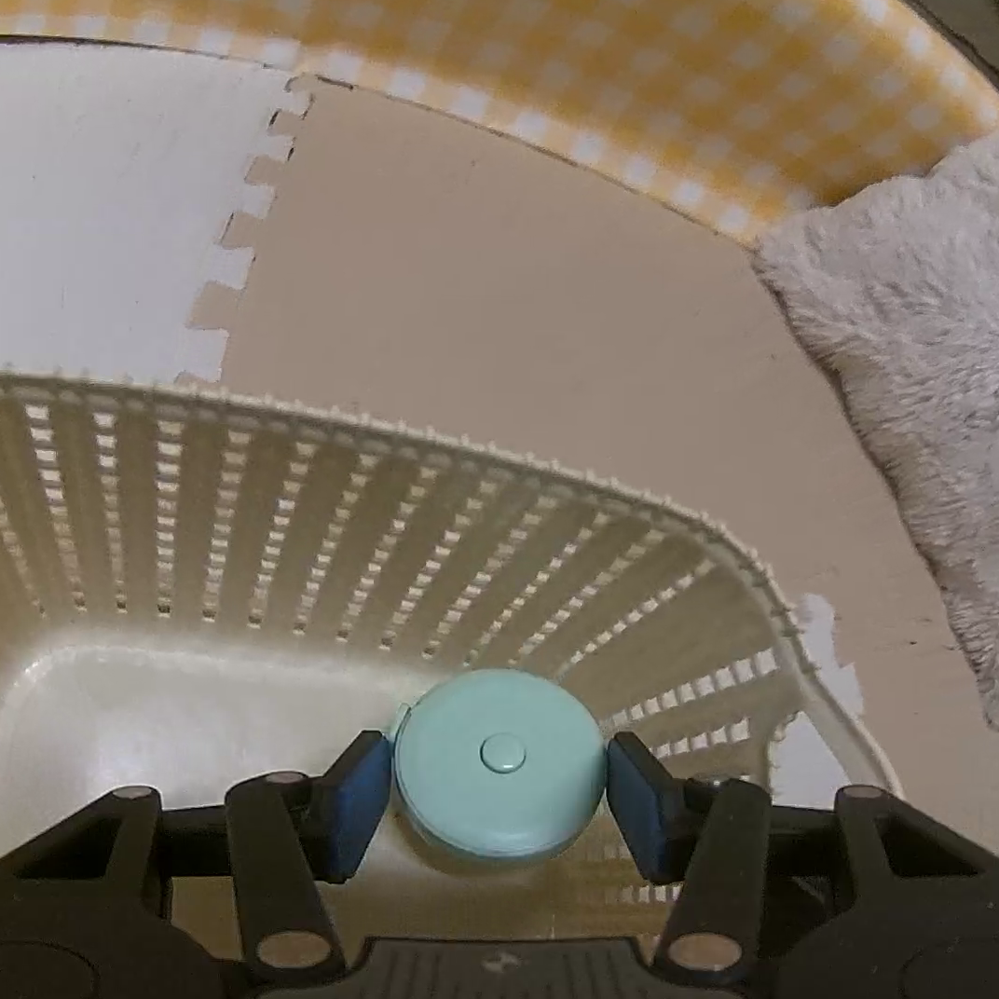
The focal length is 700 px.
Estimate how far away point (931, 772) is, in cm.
30.1
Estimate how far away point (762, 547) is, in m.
0.301
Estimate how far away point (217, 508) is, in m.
0.125
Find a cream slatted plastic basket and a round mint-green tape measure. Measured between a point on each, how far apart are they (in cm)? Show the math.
Cream slatted plastic basket: pixel (278, 503), depth ≈ 12.4 cm
Round mint-green tape measure: pixel (499, 778), depth ≈ 13.8 cm
Difference across the image ≈ 6.8 cm
Depth difference = 13.8 - 12.4 = 1.4 cm
Total distance = √(difference across the image² + depth difference²) = √(6.8² + 1.4²) = 6.9 cm
